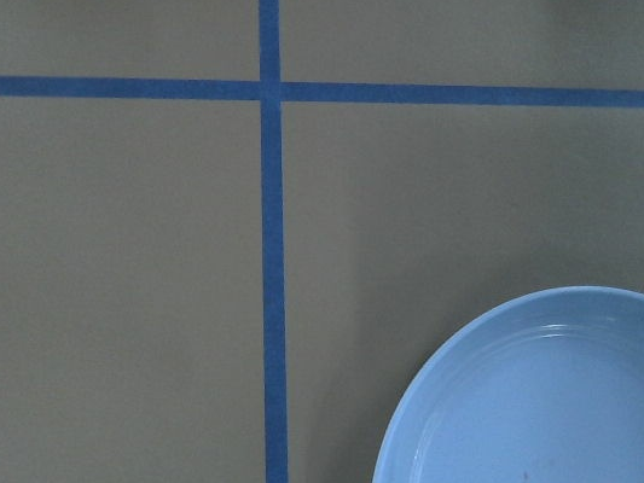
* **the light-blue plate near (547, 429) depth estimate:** 0.262 meters
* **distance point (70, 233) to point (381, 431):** 0.168 meters
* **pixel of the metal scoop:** not found
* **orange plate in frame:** false
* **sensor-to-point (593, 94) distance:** 0.294 meters
